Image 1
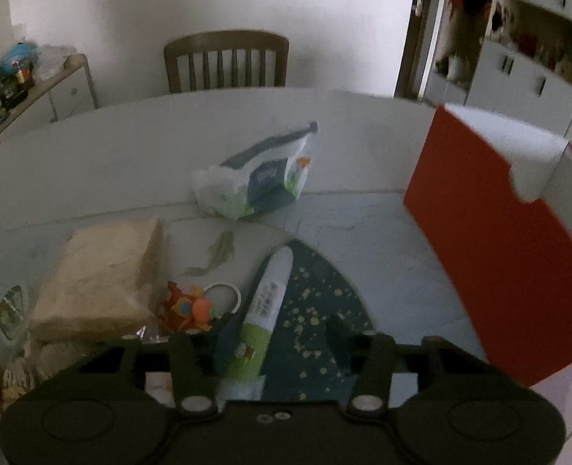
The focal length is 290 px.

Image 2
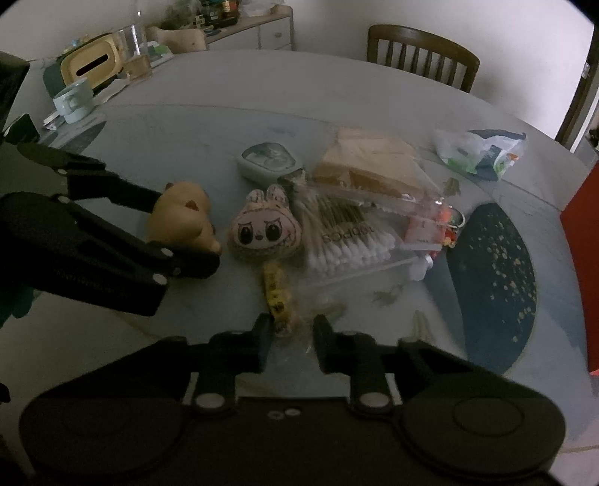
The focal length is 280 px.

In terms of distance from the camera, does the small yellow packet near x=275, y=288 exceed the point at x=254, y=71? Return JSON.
{"value": false}
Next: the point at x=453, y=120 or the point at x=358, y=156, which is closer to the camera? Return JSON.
{"value": "point at x=358, y=156"}
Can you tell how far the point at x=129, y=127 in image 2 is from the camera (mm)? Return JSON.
{"value_mm": 334}
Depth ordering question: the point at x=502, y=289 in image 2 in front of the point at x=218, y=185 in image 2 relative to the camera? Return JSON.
{"value": true}
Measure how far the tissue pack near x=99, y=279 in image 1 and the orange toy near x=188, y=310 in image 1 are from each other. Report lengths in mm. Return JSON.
{"value_mm": 59}
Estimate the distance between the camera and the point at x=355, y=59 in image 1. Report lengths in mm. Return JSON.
{"value_mm": 1020}
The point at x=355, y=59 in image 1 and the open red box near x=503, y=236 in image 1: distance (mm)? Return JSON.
{"value_mm": 1136}
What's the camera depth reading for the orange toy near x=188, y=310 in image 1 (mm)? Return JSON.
{"value_mm": 165}
